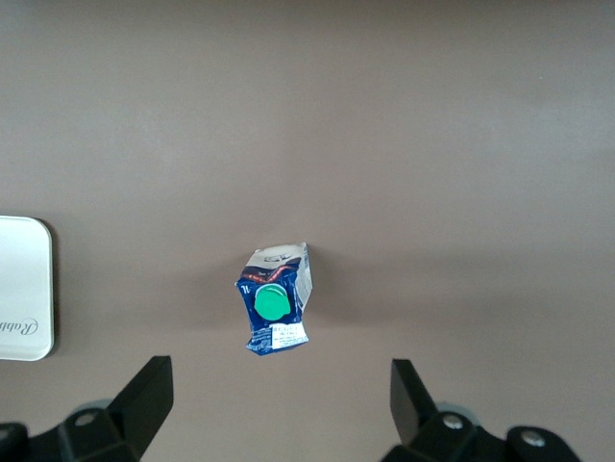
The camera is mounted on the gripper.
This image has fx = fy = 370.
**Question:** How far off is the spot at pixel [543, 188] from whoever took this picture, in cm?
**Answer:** Around 52.6 centimetres.

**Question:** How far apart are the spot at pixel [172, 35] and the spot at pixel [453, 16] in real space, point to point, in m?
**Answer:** I'd say 0.384 metres.

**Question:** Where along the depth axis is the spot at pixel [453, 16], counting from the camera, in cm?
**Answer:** Estimated at 49.8 centimetres.

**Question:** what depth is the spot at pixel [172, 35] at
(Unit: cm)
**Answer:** Estimated at 50.8 centimetres.

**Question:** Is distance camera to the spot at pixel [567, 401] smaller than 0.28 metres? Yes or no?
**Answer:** no

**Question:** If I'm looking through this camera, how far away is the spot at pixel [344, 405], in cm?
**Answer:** I'd say 57.4 centimetres.

